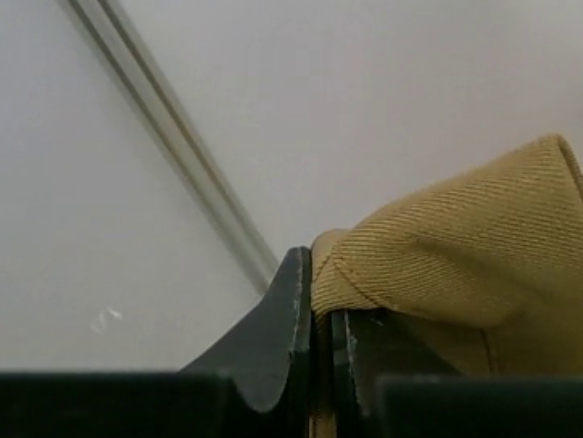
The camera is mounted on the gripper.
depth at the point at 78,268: 54.8cm
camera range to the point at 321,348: 9.8cm
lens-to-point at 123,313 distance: 59.7cm
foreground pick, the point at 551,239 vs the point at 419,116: the point at 551,239
